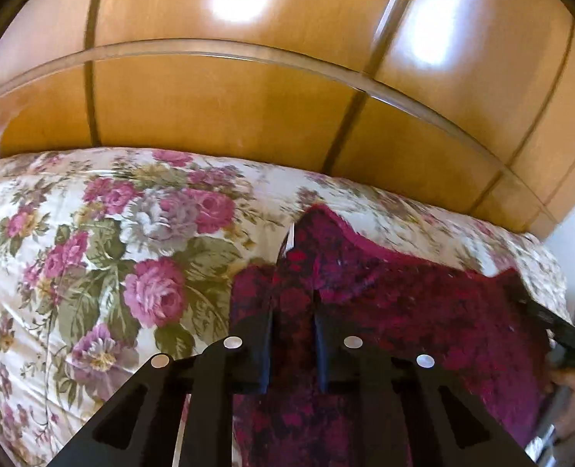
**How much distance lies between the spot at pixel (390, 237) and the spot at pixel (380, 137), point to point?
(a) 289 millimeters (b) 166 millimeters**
b

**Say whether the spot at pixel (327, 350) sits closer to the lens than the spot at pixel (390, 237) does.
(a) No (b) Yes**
b

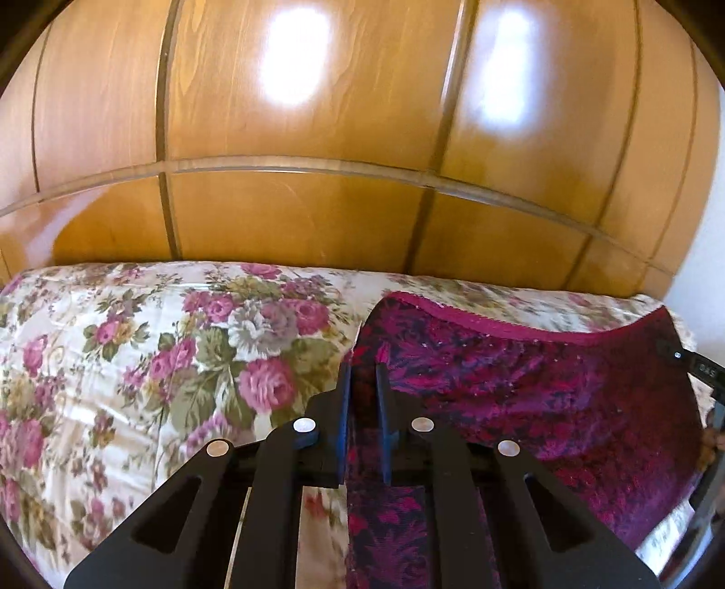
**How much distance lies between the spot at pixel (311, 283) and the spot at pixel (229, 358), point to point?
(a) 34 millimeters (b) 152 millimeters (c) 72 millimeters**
b

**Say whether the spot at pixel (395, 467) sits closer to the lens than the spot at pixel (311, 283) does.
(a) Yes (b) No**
a

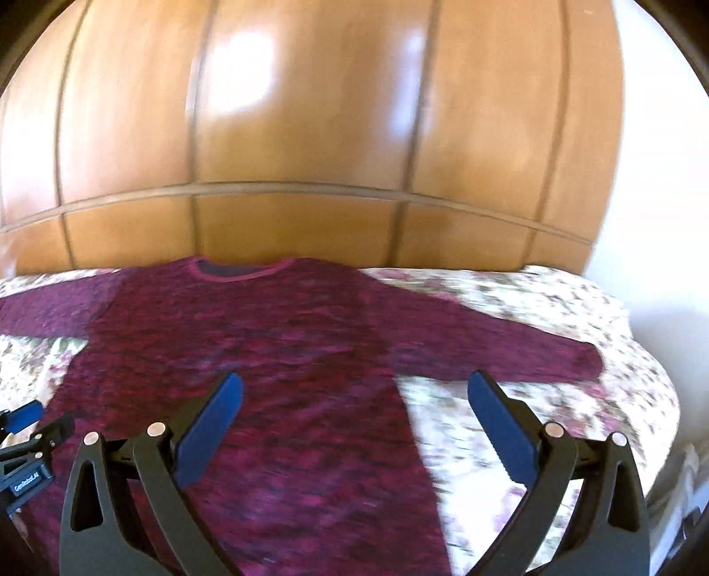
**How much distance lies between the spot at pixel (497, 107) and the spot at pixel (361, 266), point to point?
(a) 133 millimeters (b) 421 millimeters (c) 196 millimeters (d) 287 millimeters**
b

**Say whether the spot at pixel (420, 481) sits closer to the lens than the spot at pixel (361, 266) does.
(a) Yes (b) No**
a

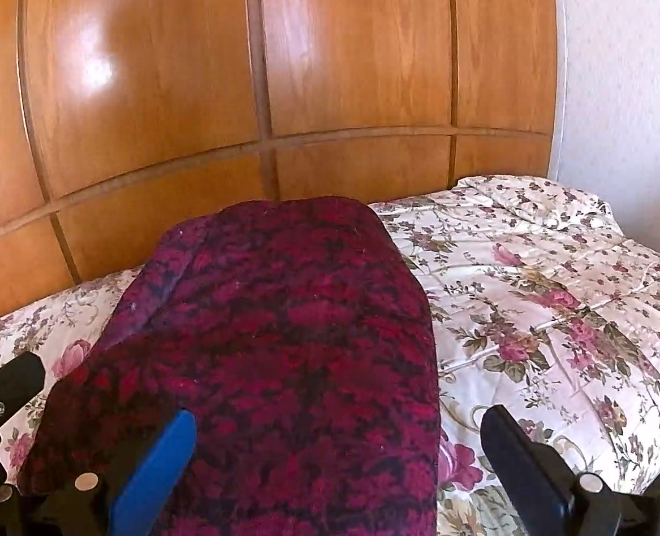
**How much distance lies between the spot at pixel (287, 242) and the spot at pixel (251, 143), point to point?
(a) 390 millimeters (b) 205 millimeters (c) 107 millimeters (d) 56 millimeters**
a

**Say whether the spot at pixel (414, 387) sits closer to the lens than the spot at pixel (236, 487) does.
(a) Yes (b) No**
b

